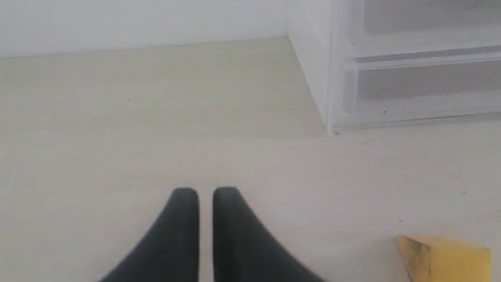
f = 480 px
Let me know the depth of the sponge at pixel (x=450, y=279). Use meters. Roughly is fine. Number only. Answer: 0.28
how far left right up down to get on the sponge at pixel (x=450, y=279)
Use meters. Roughly is fine. Number only. Count left and down as positive. Answer: [-0.14, 0.12]
